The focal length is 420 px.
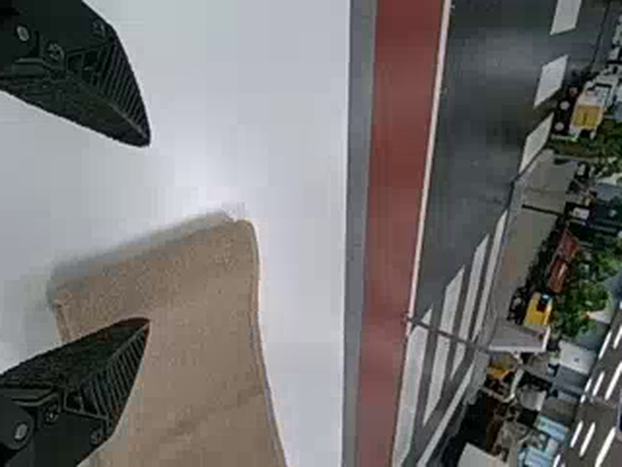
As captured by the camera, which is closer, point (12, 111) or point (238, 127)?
point (12, 111)

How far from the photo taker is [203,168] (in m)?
0.34

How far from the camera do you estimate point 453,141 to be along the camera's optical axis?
337.4cm

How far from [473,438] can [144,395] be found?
8.58 meters

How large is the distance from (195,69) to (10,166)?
0.14 metres

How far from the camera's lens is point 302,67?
0.41m

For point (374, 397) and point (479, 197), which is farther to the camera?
point (479, 197)

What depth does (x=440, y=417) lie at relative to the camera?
5896mm

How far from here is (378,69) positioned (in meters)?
2.11

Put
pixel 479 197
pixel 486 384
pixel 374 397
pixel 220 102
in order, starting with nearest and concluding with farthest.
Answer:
pixel 220 102 → pixel 374 397 → pixel 479 197 → pixel 486 384

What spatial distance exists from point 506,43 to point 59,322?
4459 millimetres

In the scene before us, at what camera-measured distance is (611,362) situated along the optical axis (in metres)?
9.13

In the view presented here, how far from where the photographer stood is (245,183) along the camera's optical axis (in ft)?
1.28

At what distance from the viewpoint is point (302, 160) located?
1.482ft

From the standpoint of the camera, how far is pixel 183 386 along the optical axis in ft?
1.27

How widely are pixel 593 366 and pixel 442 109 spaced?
10.04 m

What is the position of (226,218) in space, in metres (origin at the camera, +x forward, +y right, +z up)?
(0.384, -0.077, 0.013)

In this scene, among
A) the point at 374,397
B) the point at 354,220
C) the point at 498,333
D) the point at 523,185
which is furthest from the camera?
the point at 498,333

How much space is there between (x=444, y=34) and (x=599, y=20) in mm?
8103

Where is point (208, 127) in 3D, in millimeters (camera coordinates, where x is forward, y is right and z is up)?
(339, -83, 86)

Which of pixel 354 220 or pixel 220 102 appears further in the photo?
pixel 354 220

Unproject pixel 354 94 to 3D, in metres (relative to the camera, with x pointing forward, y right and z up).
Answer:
(2.006, 0.207, 0.664)

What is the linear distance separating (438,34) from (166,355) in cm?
275.0
